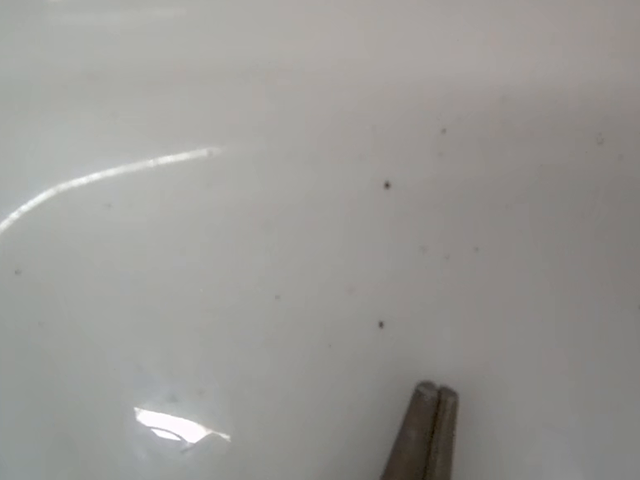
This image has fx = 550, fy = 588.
(1) Tell me how far into the scene pixel x=391, y=475 sits, measured from the camera. Reply in plain English.
Solution: The depth at pixel x=391, y=475 is 81 mm.
(2) What's the distance between pixel x=391, y=475 and pixel x=161, y=162? Reply in plain English.
Solution: distance from pixel x=391, y=475 to pixel x=161, y=162 is roughly 54 mm
(3) Estimate how far from the lens pixel x=382, y=284 is. Reply in plain English.
Solution: In camera coordinates, pixel x=382, y=284 has a depth of 83 mm.
(4) I'd like the distance from the camera to pixel x=523, y=0. Reply in plain English.
Solution: From the viewpoint of this photo, pixel x=523, y=0 is 73 mm away.
(5) How far does pixel x=523, y=0 sit from pixel x=133, y=93? Reply in plain English.
Solution: The straight-line distance between pixel x=133, y=93 and pixel x=523, y=0 is 53 mm.
(6) Estimate how far from the lens pixel x=456, y=328 is. Reply in plain English.
Solution: The depth of pixel x=456, y=328 is 83 mm.
(7) What's the z-distance of pixel x=133, y=93 from the camera? Reply in plain English.
Solution: Pixel x=133, y=93 lies at roughly 78 mm from the camera.
